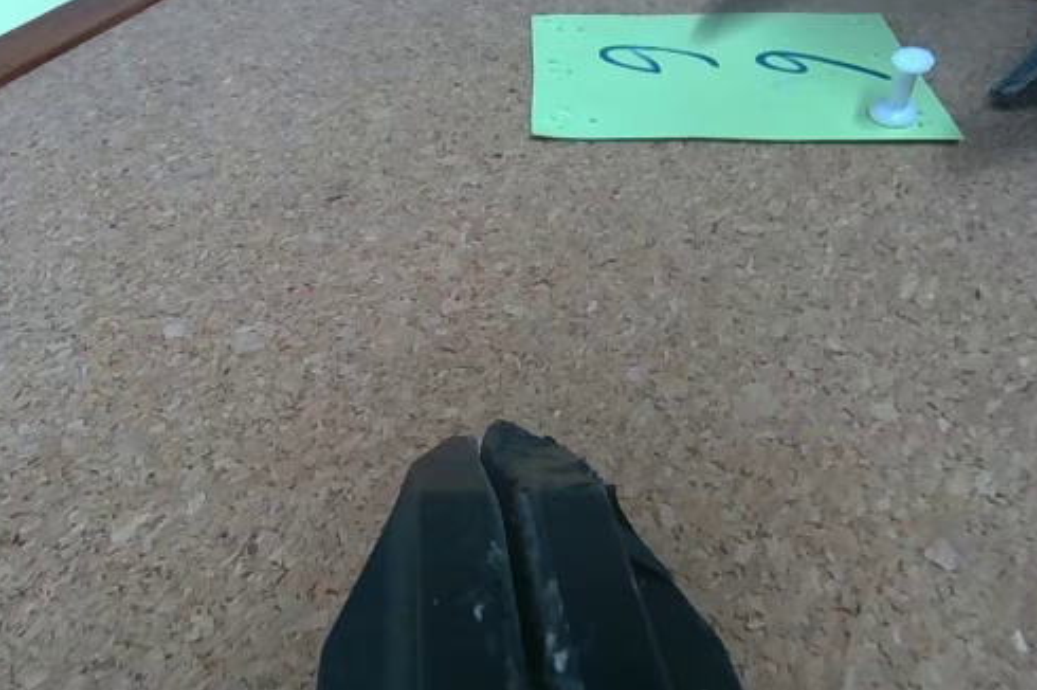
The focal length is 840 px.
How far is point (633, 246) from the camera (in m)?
0.135
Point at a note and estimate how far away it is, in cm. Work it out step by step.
Pixel: (714, 79)
Endpoints: (532, 78), (923, 78)
Span in the image = 923 - 532 = 391 px
Actual span ≈ 7.1 cm
Distance = focal length * actual span / span in the image = 840 * 7.1 / 391 = 15.3 cm
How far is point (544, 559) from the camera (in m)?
0.071
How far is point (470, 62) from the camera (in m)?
0.176
